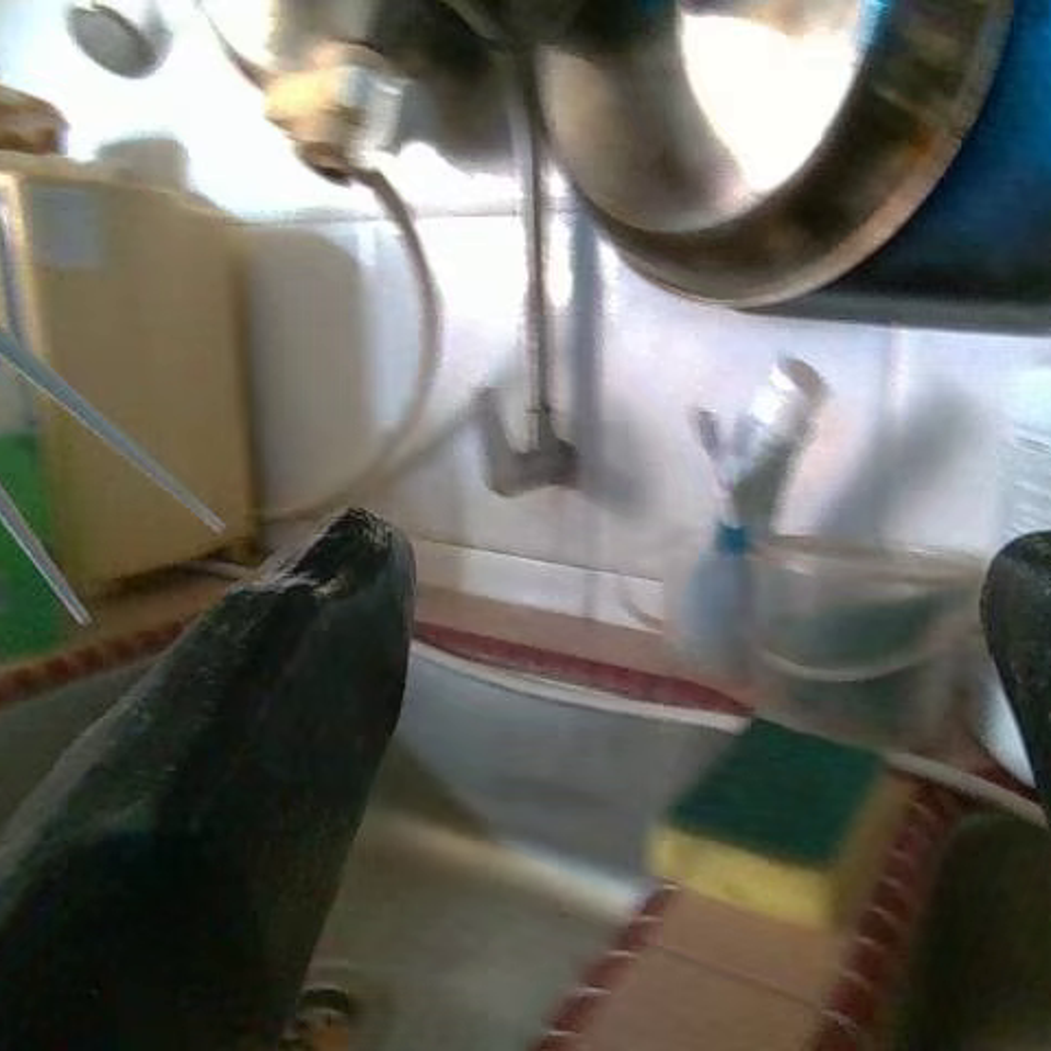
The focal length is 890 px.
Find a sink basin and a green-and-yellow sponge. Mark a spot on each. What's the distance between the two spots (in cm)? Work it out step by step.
Sink basin: at (493, 865), depth ≈ 57.2 cm
Green-and-yellow sponge: at (782, 833), depth ≈ 33.0 cm
Gap in the image plane ≈ 18.3 cm
Depth gap = 57.2 − 33.0 = 24.2 cm
Total distance = √(gap in the image plane² + depth gap²) = √(18.3² + 24.2²) = 30.3 cm
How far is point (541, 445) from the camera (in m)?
0.567
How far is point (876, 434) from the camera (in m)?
0.508
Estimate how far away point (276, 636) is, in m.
0.070
